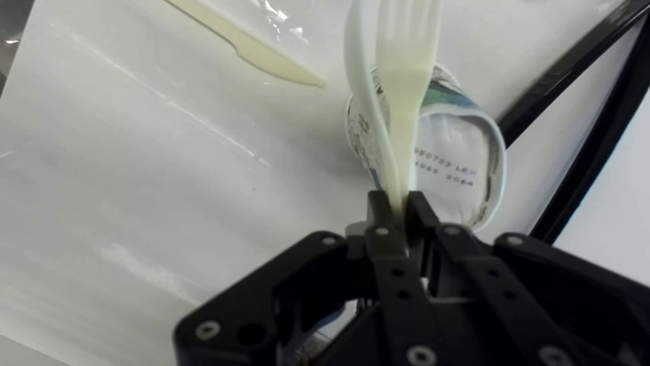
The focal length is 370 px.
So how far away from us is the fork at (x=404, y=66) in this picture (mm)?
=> approx. 140 mm
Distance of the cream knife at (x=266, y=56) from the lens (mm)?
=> approx. 258 mm
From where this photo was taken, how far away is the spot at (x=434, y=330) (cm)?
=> approx. 7.6 cm
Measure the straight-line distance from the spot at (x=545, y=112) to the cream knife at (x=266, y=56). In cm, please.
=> approx. 20.4 cm
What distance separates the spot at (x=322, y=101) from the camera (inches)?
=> approx. 10.6 in
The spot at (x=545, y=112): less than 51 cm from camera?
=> yes
